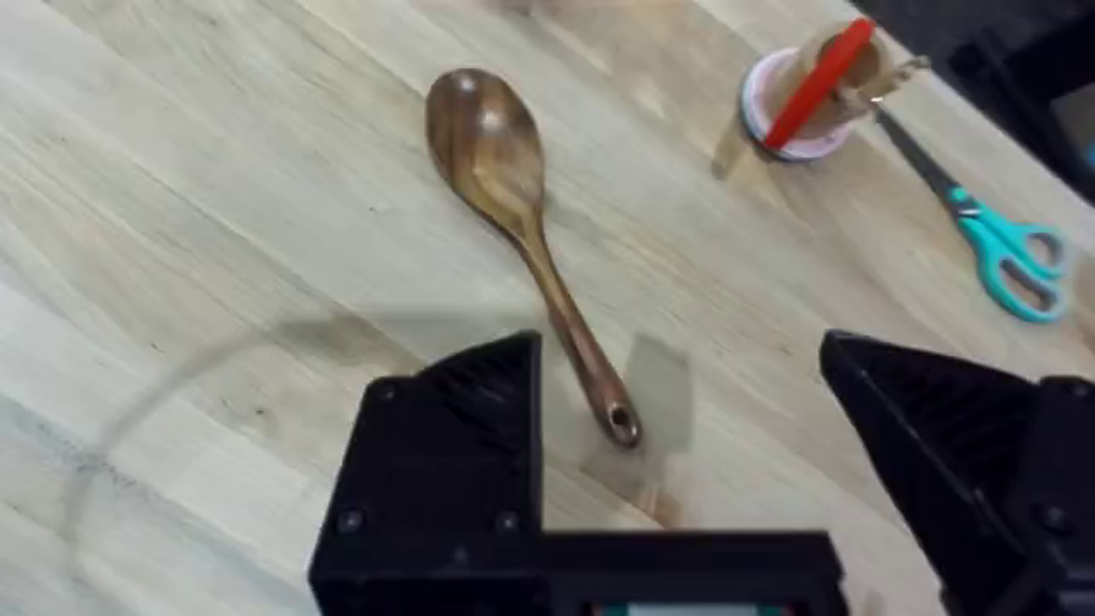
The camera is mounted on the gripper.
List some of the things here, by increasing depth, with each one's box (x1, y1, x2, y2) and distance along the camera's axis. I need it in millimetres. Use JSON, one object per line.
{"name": "red marker", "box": [765, 19, 874, 151], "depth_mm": 324}
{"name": "brown wooden spoon", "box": [426, 68, 642, 448], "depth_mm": 390}
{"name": "small cup", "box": [741, 24, 893, 161], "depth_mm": 434}
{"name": "teal scissors", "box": [878, 110, 1069, 323], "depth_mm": 475}

